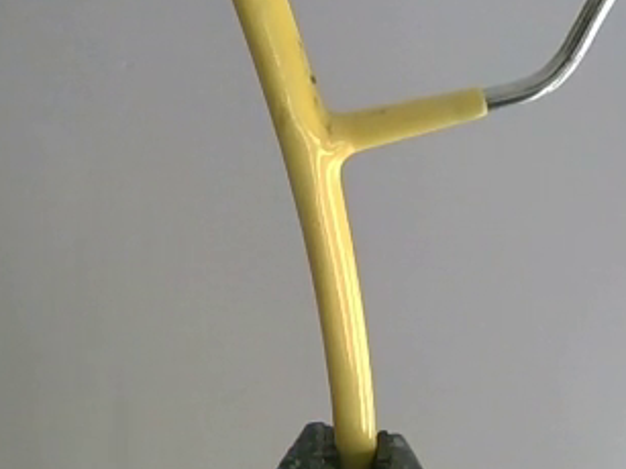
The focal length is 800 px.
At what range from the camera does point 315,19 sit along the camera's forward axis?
0.71 metres

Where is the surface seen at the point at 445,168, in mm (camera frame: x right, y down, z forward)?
(116, -57, 698)

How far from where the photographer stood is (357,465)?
125 mm

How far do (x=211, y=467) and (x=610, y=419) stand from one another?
1.197 feet

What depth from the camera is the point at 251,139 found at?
2.323 feet

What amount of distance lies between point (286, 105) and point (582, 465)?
66.8 cm

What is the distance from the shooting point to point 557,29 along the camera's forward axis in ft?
2.36

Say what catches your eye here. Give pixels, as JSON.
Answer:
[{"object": "metal hook", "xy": [600, 3]}]

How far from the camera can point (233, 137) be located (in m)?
0.71

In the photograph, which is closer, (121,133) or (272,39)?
(272,39)

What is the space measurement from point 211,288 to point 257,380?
0.09 m

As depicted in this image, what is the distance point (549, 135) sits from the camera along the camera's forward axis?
70.0 cm

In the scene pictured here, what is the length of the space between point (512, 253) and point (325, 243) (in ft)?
1.98

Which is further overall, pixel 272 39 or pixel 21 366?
pixel 21 366

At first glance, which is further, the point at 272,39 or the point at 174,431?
the point at 174,431

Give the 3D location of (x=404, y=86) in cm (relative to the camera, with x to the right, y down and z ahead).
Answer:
(8.1, -12.8, 71.3)

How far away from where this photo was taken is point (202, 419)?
69.8cm

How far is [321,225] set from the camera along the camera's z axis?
11.9 cm
